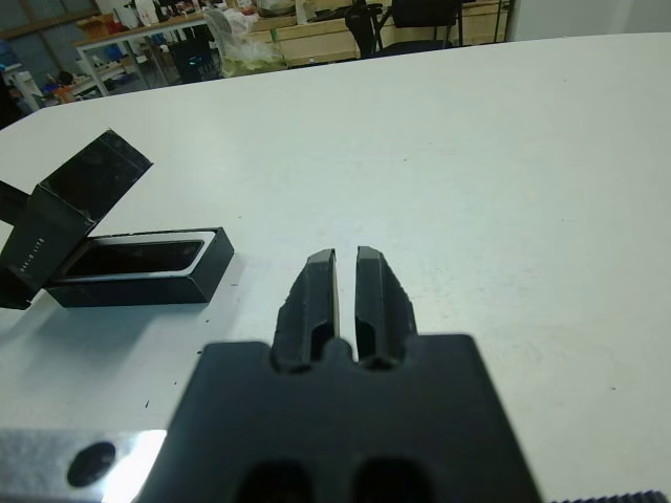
| point <229, 292>/point <619, 375> farther from lens | Point <229, 292>. |
| point <580, 371>/point <419, 165> farther from lens | Point <419, 165>. |
| point <322, 119>/point <341, 150> farther from lens | Point <322, 119>. |
| point-to-point distance point <419, 165>–point <580, 371> | 20.2 cm. |
| depth of point <520, 346> | 14.4 cm. |
